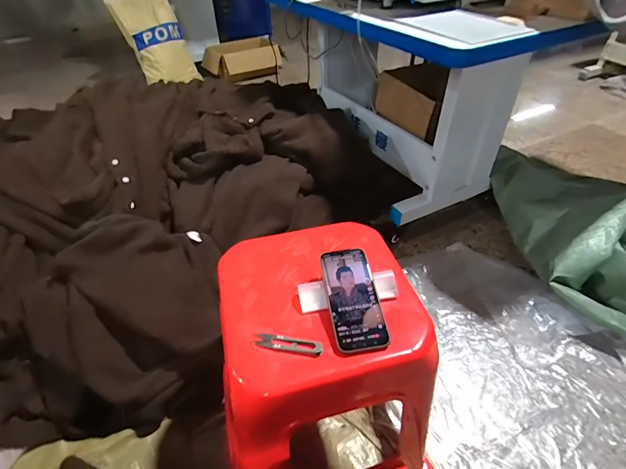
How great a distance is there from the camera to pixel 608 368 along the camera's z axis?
1023 millimetres

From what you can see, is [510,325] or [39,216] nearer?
[39,216]

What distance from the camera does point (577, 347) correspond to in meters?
1.065

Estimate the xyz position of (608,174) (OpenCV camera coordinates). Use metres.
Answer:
(1.504, -0.306, 1.858)

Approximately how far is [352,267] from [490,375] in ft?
2.335

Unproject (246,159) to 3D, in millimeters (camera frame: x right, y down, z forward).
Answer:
(-196, -223, 1081)

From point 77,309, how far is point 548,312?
1.252 metres

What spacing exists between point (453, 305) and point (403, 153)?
0.592 m

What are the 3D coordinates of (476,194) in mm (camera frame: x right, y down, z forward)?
(657, -159, 1472)

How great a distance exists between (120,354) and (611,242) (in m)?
1.349

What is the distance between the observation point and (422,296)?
1.197 m

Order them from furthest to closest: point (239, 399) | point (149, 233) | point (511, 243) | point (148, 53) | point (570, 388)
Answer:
point (148, 53)
point (511, 243)
point (570, 388)
point (149, 233)
point (239, 399)

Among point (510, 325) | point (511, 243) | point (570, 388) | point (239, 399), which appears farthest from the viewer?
point (511, 243)

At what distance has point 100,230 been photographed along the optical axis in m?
0.822

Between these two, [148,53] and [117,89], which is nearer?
[117,89]

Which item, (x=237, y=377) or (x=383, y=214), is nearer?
(x=237, y=377)

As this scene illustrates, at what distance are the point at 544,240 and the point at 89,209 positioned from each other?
128.8 centimetres

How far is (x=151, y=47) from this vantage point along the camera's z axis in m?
2.473

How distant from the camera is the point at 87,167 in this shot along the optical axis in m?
0.969

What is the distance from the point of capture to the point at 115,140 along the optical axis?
99.0cm

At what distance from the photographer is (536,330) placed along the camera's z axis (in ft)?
3.514

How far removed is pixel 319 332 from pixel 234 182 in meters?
0.651

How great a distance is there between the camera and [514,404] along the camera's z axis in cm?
96.1
